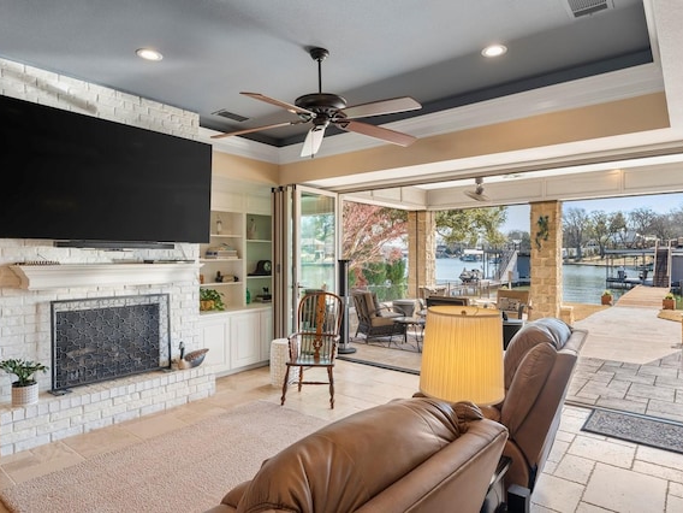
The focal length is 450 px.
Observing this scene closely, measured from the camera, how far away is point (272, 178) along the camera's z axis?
5787 millimetres

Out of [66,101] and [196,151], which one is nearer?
[66,101]

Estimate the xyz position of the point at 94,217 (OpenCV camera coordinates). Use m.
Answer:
(-2.08, -0.33, 3.81)

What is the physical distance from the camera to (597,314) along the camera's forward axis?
25.5 ft

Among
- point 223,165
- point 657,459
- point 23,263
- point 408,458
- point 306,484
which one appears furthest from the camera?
point 223,165

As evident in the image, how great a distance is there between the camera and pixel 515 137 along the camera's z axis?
3.88m

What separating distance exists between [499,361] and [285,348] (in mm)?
3369

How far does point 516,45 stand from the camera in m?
3.16

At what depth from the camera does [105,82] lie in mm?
3951

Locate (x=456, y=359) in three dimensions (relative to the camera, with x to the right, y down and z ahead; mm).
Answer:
(428, 383, 1644)

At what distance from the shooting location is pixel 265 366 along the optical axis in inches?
225

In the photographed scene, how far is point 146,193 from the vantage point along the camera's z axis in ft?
13.7

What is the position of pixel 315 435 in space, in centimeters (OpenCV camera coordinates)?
(-5, 38, 95)

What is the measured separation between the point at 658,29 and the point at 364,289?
6.97 m

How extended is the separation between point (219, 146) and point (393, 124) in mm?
2013

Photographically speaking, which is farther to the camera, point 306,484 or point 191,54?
point 191,54

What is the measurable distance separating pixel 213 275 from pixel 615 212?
21.8ft

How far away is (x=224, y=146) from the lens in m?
5.17

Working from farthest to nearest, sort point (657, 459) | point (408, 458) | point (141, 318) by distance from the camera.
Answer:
1. point (141, 318)
2. point (657, 459)
3. point (408, 458)

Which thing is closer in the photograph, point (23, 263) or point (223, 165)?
point (23, 263)

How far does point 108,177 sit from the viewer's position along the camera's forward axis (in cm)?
389

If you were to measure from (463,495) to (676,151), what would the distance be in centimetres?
379

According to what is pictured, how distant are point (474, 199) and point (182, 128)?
5.26 meters
